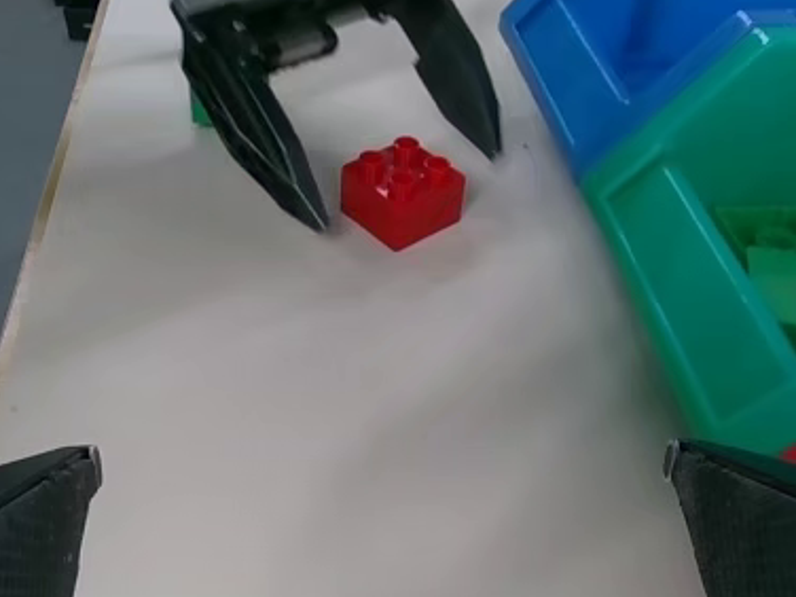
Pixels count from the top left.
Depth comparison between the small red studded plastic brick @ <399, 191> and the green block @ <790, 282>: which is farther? The small red studded plastic brick.
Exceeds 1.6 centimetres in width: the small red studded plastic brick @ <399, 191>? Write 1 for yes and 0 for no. 1
